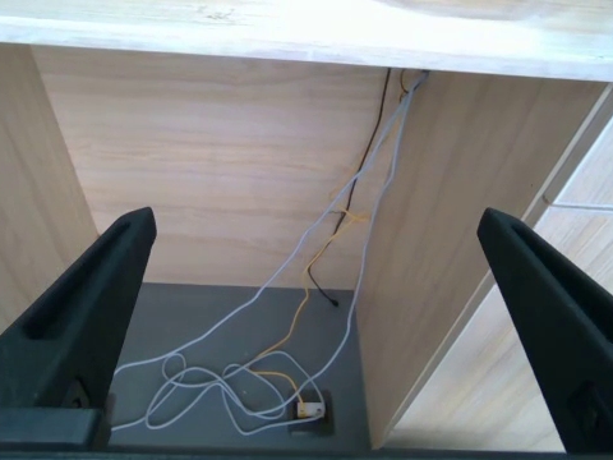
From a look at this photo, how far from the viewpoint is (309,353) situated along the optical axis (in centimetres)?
118.5

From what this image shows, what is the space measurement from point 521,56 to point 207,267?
1.058m

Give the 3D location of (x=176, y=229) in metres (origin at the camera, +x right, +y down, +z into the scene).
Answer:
(-0.347, -0.001, 1.147)

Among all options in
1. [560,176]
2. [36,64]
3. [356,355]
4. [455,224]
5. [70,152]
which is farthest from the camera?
[356,355]

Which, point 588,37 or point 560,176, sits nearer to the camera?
point 588,37

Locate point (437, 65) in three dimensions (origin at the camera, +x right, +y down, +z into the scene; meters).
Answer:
(0.098, -0.123, 0.328)

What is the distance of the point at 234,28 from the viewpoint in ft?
1.043

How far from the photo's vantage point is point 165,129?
93.3 centimetres

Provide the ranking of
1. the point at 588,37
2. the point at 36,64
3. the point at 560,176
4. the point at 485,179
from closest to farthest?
the point at 588,37
the point at 560,176
the point at 485,179
the point at 36,64

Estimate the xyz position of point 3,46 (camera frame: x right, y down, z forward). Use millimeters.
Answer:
(-528, -320, 736)

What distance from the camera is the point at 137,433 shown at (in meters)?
1.023

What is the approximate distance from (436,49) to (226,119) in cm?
66.1

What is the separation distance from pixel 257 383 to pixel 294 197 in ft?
1.632

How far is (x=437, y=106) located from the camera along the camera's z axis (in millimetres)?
740

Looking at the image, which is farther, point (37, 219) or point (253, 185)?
point (253, 185)

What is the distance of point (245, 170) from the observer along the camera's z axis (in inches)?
39.85

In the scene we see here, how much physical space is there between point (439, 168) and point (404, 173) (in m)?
0.172

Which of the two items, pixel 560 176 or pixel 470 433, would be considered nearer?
pixel 560 176

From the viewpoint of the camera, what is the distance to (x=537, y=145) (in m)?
0.466

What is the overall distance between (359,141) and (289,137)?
155 millimetres

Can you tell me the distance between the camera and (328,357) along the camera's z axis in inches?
46.52

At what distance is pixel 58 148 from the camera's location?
0.927 metres

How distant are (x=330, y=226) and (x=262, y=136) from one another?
31.8 cm
